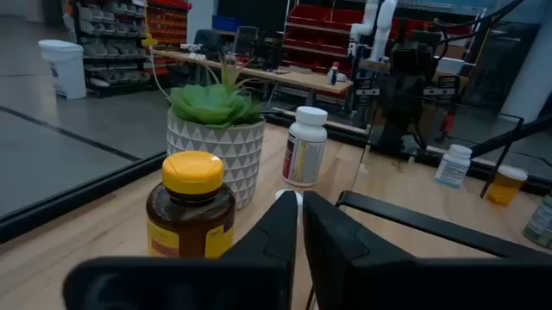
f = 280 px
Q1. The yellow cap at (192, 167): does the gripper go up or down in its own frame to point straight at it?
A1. Down.

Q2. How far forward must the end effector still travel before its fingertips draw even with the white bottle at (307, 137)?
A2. 0.343 metres.

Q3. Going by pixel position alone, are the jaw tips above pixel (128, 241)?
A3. Yes.

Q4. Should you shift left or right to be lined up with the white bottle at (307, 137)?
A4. Right.

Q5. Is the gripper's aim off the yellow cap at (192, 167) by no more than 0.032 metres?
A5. No.

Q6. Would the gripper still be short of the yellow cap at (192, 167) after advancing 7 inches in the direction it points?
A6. No.

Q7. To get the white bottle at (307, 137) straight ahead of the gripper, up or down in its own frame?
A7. Down.

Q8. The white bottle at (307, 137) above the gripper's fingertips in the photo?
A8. Yes.

